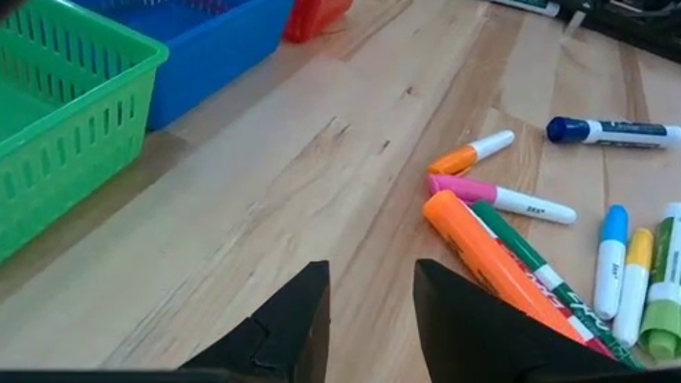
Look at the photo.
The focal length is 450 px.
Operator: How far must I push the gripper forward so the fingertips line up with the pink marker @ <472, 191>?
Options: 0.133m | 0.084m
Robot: 0.133m
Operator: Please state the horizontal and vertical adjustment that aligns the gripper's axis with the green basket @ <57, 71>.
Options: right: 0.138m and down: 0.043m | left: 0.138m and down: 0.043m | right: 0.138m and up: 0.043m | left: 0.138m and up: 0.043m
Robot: left: 0.138m and up: 0.043m
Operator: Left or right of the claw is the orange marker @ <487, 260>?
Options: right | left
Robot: right
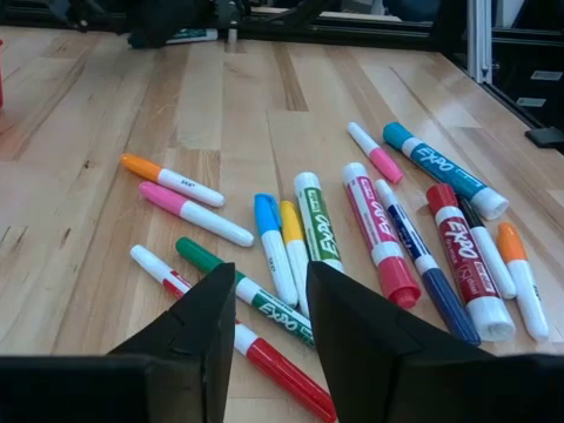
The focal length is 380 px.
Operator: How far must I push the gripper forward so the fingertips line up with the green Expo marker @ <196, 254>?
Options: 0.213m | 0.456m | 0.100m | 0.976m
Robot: 0.100m
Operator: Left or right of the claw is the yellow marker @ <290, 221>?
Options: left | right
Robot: right
